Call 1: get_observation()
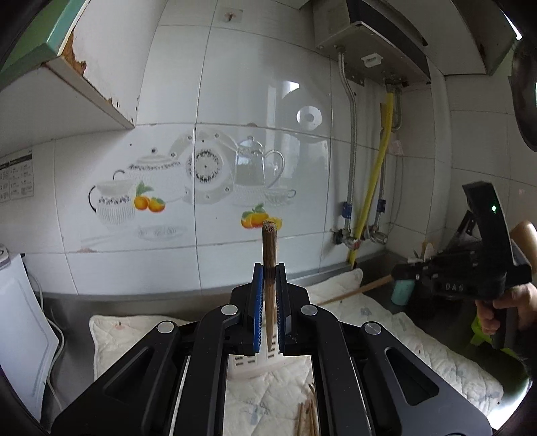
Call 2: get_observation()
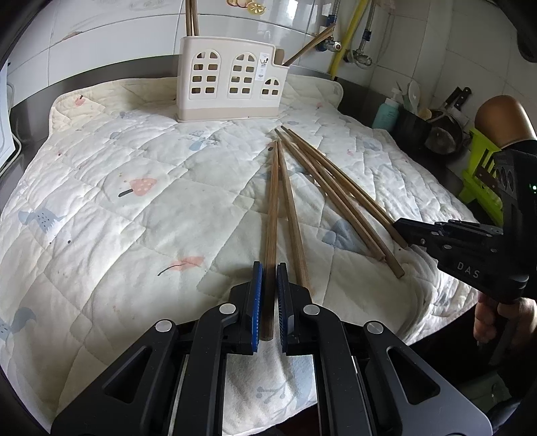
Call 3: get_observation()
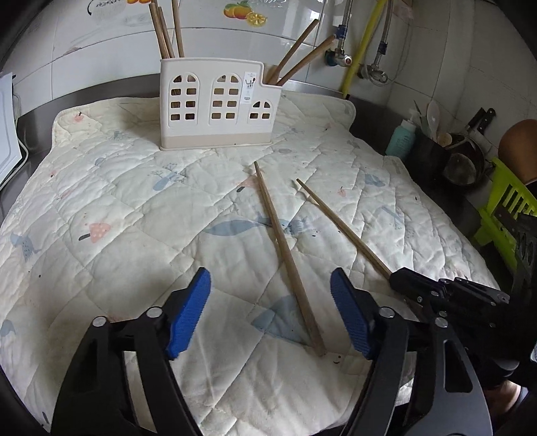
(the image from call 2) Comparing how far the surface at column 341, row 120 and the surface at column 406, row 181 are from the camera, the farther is the surface at column 341, row 120.
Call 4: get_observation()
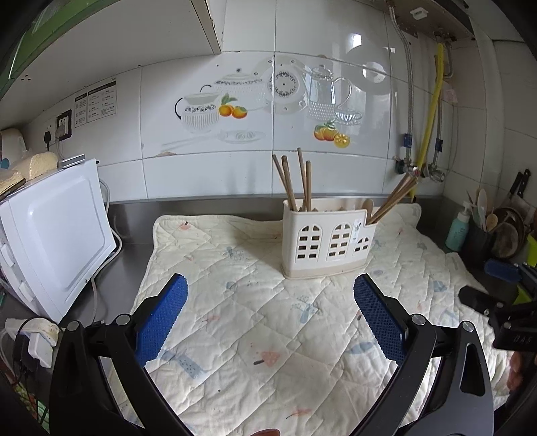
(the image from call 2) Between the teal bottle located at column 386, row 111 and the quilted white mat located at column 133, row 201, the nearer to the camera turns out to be the quilted white mat.
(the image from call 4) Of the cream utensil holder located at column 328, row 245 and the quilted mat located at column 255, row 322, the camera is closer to the quilted mat.
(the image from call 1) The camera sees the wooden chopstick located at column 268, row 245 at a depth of 11.2 centimeters.
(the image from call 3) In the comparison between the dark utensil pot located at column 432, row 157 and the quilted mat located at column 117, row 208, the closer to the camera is the quilted mat.
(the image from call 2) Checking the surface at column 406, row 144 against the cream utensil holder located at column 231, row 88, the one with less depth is the cream utensil holder located at column 231, row 88.
